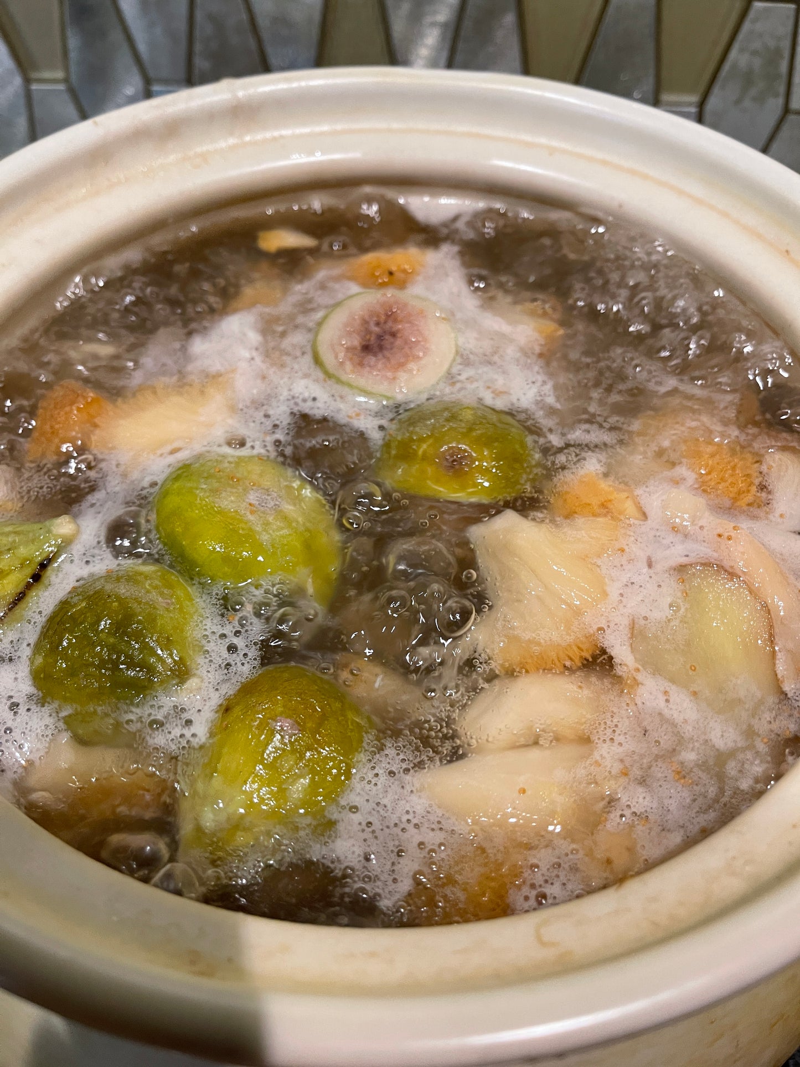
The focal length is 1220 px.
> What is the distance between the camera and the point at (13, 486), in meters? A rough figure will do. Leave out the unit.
0.33
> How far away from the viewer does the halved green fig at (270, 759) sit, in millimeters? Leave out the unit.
269
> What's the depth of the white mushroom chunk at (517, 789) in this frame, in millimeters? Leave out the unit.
272
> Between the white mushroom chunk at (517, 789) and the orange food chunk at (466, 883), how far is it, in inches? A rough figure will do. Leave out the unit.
1
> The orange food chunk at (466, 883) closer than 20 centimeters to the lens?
no
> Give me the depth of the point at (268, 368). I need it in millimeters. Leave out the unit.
357
